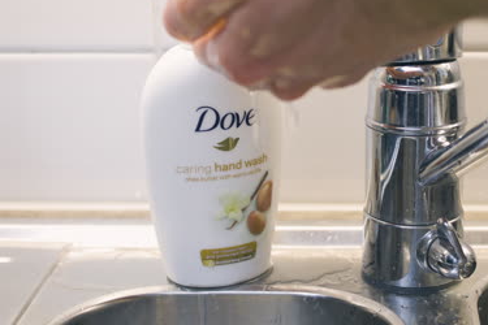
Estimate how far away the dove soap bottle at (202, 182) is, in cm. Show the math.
Endpoints: (186, 45), (186, 287)
Physical size ≈ 16.4 cm
Size in pixels = 287 - 45 = 242 px
Focal length ≈ 810 px
Distance from the camera = focal length × physical size / size in pixels = 810 × 16.4 / 242 = 54.9 cm
